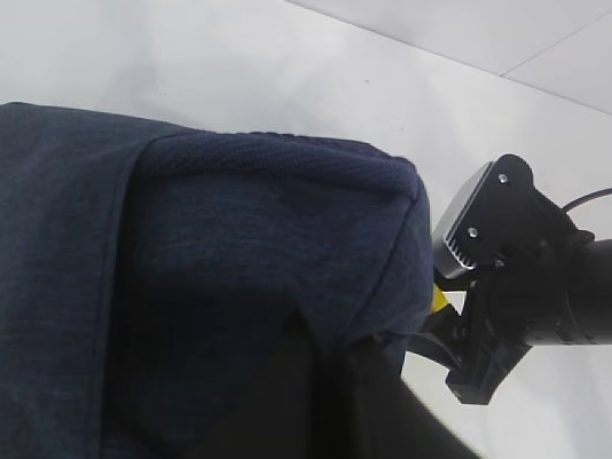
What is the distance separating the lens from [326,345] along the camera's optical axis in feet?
0.339

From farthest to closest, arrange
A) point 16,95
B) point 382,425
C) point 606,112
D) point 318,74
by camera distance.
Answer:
point 606,112 > point 318,74 > point 16,95 > point 382,425

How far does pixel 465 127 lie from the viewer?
498 millimetres

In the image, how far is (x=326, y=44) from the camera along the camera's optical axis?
17.27 inches

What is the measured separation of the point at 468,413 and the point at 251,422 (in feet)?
1.218

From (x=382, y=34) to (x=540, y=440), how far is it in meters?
0.352

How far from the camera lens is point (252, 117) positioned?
0.380 m

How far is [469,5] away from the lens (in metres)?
0.450

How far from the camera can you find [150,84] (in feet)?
1.140

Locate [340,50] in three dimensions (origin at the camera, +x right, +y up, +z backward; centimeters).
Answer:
(2.8, 14.3, -44.5)

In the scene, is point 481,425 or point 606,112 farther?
point 606,112

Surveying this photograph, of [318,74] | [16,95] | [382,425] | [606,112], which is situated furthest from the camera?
[606,112]

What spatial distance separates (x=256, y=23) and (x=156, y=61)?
3.56 inches

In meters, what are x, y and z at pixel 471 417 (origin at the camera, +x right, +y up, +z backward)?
(0.119, -0.135, -0.413)

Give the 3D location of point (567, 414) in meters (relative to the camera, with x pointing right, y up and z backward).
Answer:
(0.213, -0.150, -0.465)

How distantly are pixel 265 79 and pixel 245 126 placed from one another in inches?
1.70

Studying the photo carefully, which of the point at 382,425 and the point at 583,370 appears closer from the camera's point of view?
the point at 382,425

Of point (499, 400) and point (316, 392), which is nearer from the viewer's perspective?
point (316, 392)

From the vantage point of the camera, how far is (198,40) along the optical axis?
1.233 ft

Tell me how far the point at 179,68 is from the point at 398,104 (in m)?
0.187

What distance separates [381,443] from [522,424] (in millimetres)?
413

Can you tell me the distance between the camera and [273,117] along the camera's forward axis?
389 mm

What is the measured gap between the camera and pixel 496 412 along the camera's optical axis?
427 mm
